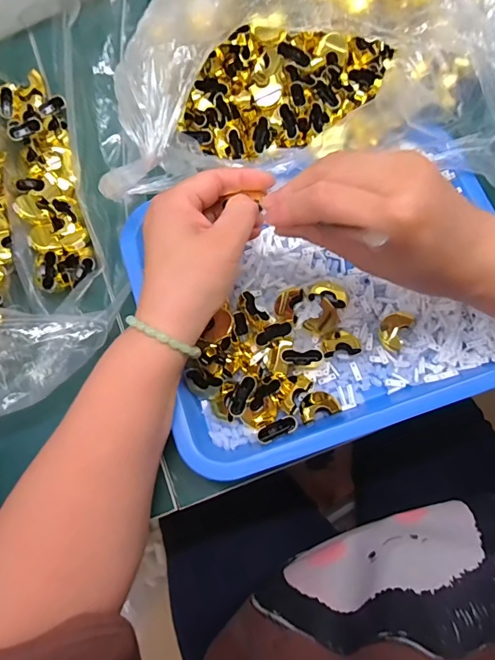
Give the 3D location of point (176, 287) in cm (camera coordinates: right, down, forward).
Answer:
(-4.3, -2.5, 25.8)

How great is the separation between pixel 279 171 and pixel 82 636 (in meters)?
0.32

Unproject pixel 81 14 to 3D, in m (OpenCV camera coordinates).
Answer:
(-0.137, -0.260, 0.350)

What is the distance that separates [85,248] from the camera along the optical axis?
35.3 centimetres

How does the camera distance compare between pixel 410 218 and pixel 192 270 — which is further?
pixel 192 270

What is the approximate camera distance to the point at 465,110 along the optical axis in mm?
350

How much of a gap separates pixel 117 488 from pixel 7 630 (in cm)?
8.6

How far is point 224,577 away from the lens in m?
0.54

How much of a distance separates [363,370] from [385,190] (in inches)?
5.91

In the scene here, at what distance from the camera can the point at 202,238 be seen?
10.37 inches

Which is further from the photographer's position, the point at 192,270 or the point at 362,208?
the point at 192,270

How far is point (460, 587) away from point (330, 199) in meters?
0.25

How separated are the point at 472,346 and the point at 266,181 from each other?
0.647 ft

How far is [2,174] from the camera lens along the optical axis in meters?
0.36

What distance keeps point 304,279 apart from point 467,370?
140mm

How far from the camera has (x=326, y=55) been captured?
1.163 ft

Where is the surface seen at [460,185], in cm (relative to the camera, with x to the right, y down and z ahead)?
(17.1, -11.6, 34.2)

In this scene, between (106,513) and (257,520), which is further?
(257,520)

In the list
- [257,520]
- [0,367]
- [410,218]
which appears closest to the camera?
[410,218]

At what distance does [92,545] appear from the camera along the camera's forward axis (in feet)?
0.80

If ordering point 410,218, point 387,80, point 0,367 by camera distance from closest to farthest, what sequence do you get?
point 410,218
point 0,367
point 387,80

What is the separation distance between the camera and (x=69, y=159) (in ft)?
1.23

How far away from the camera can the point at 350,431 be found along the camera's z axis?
0.31m
